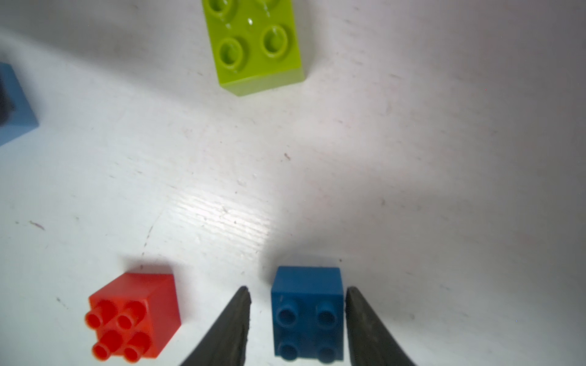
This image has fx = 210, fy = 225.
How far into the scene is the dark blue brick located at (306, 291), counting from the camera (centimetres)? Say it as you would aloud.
Nine centimetres.
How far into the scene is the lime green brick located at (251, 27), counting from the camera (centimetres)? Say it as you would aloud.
Eight centimetres.
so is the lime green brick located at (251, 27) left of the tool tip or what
Yes.
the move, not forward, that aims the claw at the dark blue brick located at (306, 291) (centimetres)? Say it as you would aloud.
One centimetre to the right / one centimetre up.
